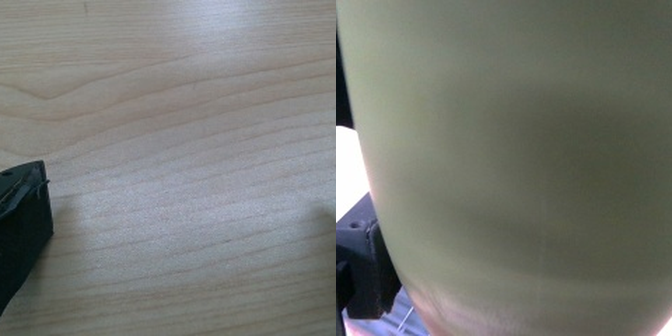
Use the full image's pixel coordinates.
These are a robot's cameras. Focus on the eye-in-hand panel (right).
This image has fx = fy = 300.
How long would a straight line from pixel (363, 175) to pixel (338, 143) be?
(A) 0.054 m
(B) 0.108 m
(B)

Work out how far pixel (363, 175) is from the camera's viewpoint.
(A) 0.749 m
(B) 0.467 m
(B)

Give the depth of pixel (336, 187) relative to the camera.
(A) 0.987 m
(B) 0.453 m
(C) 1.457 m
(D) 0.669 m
(B)

